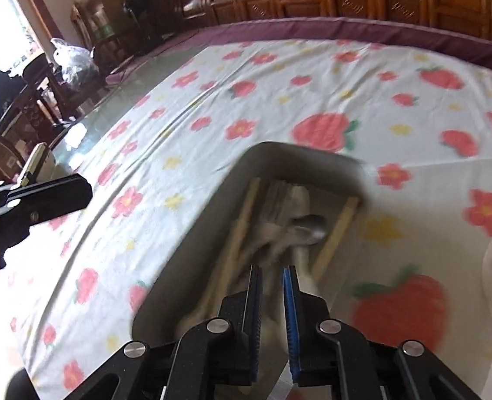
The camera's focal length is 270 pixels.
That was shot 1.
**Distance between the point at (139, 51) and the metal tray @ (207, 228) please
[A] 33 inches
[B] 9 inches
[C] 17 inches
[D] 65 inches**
D

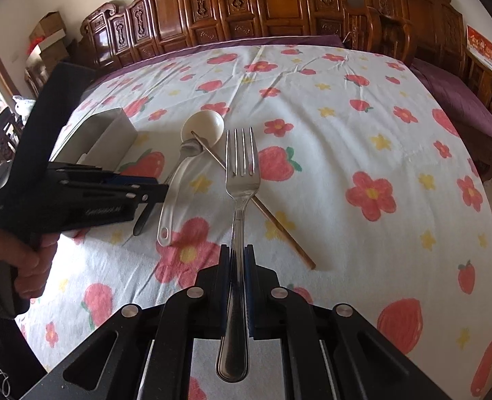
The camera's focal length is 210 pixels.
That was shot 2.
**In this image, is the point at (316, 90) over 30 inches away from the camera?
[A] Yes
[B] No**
B

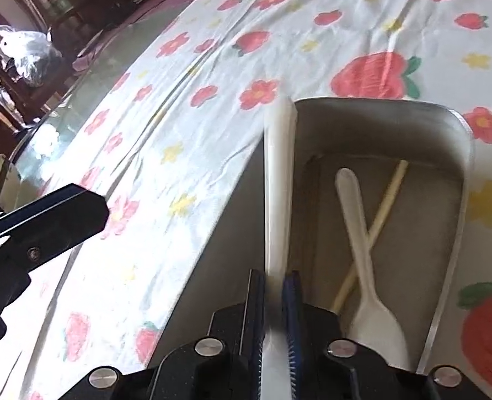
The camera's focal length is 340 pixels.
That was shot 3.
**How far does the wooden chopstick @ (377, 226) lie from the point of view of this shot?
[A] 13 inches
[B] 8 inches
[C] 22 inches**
B

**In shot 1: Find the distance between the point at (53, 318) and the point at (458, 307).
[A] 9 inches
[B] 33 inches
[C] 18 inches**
C

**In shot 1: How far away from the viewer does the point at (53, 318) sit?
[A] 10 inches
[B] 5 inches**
A

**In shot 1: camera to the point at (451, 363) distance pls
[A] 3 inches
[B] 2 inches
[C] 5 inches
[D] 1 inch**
C

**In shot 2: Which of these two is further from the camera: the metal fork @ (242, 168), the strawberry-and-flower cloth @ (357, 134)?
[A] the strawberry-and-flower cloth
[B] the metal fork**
A

